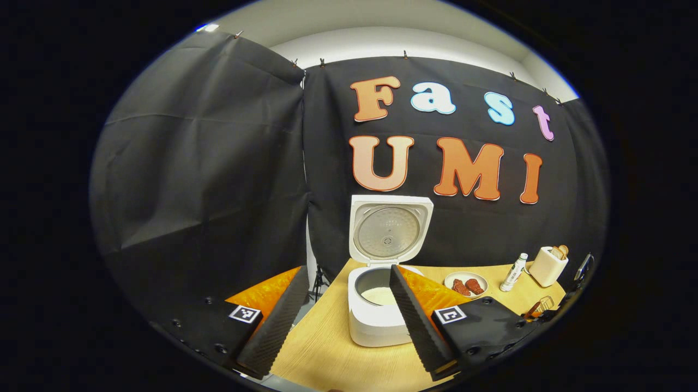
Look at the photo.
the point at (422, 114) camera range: 705 millimeters.
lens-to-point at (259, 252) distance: 660 millimeters.
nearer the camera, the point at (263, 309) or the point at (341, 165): The point at (263, 309).
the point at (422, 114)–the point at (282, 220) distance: 915 millimeters.
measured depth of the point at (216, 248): 453 millimeters.
